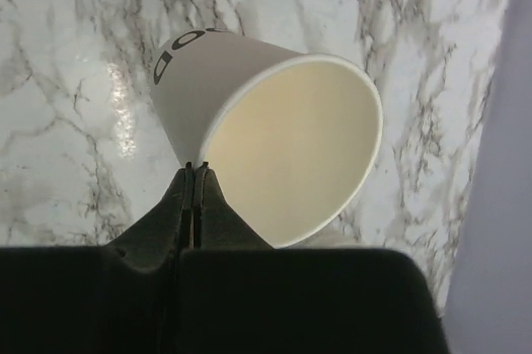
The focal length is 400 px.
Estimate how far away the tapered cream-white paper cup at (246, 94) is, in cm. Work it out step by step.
True size ≈ 11.5 cm
Endpoints: (181, 35), (355, 193)
Apparent size = √((355 − 181)² + (193 − 35)²) = 235 px
Distance = focal length × true size / apparent size = 400 × 11.5 / 235 = 19.6 cm
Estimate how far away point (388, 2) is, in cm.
41.7
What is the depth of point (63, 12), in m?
0.309
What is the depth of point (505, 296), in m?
0.565
